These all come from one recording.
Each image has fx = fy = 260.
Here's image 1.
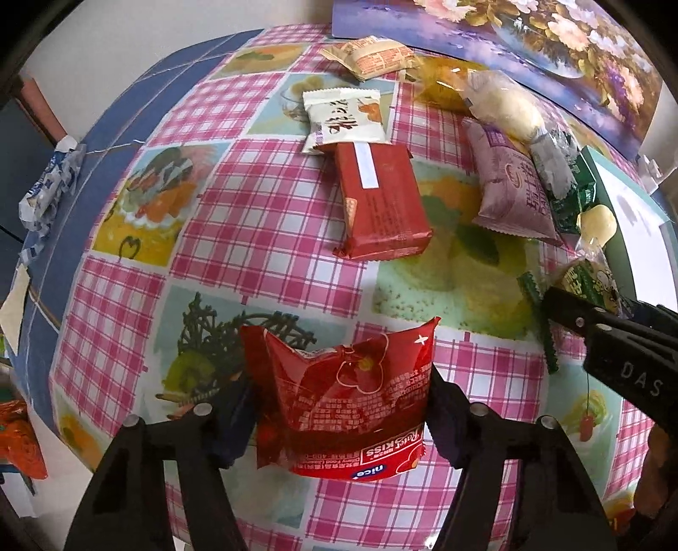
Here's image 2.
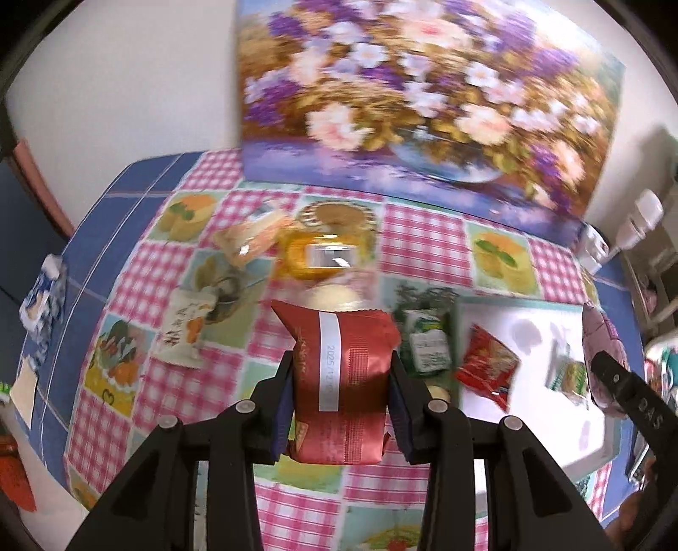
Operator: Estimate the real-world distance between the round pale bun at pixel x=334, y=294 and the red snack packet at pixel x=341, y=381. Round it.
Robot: 6 inches
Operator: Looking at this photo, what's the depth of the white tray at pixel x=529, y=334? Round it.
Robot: 10 inches
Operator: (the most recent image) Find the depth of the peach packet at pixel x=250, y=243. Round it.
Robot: 11 inches
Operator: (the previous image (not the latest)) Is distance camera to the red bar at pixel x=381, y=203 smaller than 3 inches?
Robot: no
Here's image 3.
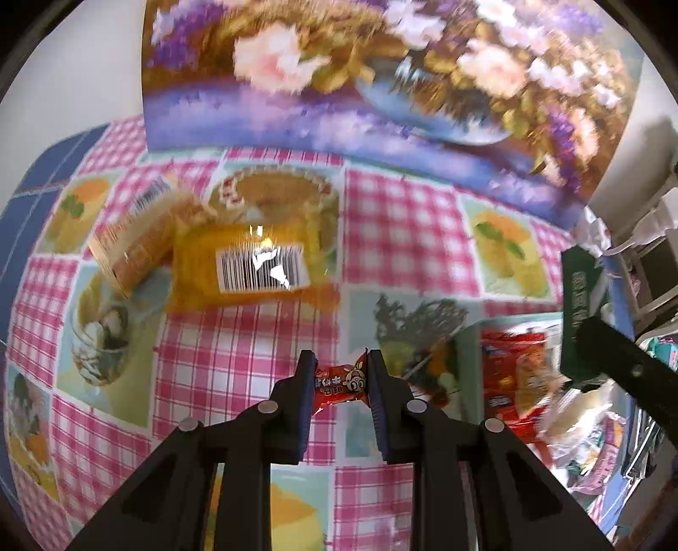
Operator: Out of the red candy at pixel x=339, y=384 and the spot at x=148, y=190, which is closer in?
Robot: the red candy at pixel x=339, y=384
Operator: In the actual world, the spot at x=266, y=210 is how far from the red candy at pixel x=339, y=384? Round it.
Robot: 6 inches
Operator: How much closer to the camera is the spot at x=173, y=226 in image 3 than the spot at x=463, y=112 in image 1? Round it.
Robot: 1 inch
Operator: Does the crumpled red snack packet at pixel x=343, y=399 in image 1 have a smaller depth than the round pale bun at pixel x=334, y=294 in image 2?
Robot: yes
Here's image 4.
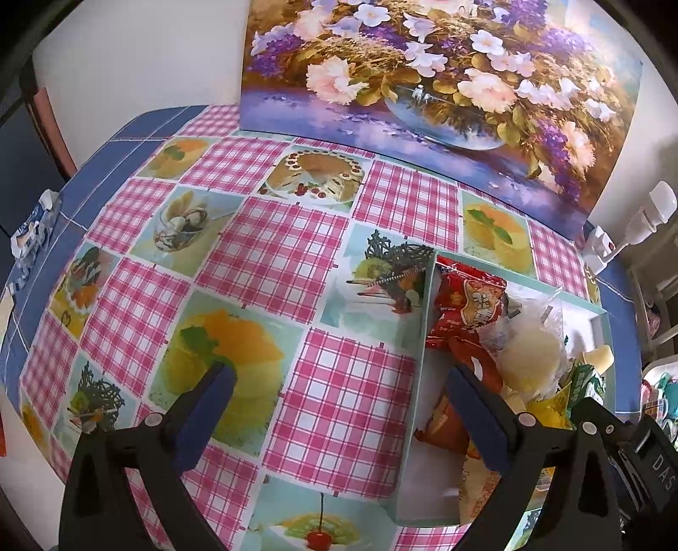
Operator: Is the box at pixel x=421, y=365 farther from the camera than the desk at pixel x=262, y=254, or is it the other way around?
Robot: the desk
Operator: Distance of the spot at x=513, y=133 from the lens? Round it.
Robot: 9 inches
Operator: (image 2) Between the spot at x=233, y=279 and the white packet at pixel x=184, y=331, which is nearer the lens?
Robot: the white packet at pixel x=184, y=331
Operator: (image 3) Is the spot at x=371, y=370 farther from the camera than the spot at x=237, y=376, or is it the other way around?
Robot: the spot at x=237, y=376
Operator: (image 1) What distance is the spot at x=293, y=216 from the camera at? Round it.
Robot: 6 inches
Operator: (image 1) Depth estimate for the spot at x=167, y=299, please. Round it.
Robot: 5 inches
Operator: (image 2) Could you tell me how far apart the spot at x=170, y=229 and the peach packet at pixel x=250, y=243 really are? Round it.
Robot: 7 inches
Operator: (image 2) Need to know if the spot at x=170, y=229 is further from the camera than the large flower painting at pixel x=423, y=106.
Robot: yes
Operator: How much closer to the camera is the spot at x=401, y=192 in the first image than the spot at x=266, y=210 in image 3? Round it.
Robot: 3 inches
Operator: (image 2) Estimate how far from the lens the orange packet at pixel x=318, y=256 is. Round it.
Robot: 10 inches
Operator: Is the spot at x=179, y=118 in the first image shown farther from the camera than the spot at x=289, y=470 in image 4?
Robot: yes
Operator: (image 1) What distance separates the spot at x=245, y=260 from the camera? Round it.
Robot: 6 inches
